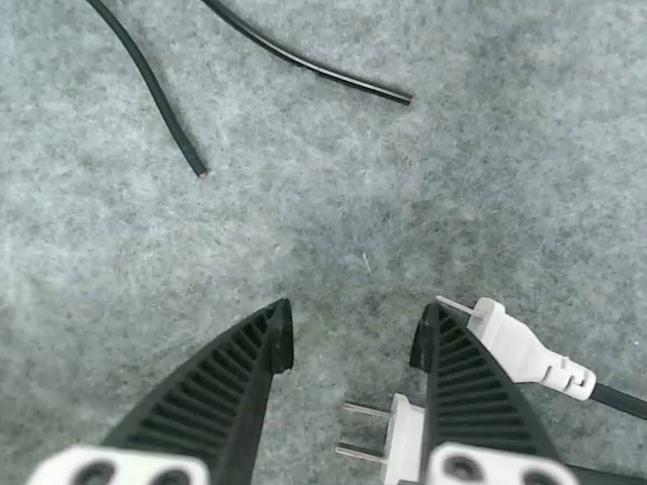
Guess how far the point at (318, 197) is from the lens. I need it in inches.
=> Looks like 5.9in.
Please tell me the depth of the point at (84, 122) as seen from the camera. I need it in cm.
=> Around 14.9cm.
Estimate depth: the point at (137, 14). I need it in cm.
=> It's about 15.3cm away.
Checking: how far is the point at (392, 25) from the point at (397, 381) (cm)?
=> Roughly 11.8cm in a straight line.
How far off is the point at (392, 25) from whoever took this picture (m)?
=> The point at (392, 25) sits about 0.154m away.
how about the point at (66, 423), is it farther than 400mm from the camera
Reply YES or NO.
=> NO
